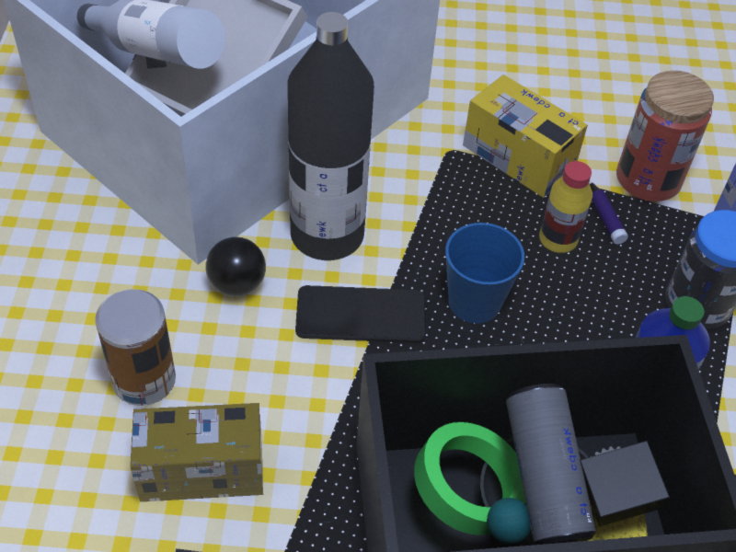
The cup at [481, 263] is roughly 8.2 cm across.
Ranking the can at [136, 346] and the cup at [481, 263] by depth, the farther comes out as the cup.
The cup at [481, 263] and the roll of tape at [440, 490] sit about 33.0 cm from each other.
The distance of the can at [136, 346] from the box at [523, 134] is about 53.1 cm.
